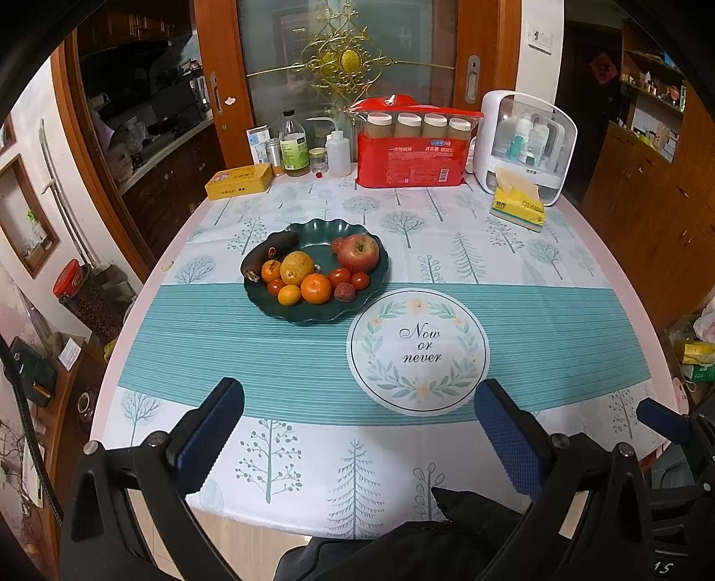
[request] What's the distance to the tablecloth at (286, 358) from the camera position?
[reply] 37cm.
[request] Is the surface at (476, 280) at a shallower depth than the surface at (575, 199)? (Y/N)
[reply] Y.
[request] Check whether the distance from the camera to the fruits at (296, 267) exceeds 20cm. (Y/N)
[reply] Y.
[request] What depth would a depth sensor at the camera report for the dark green plate at (309, 315)?
[reply] 39cm.
[request] Which one is closer up, the surface at (486, 486) or the surface at (467, 283)?
[reply] The surface at (486, 486).
[request] How far away from the viewer does the surface at (258, 504) sit?
[reply] 24cm.
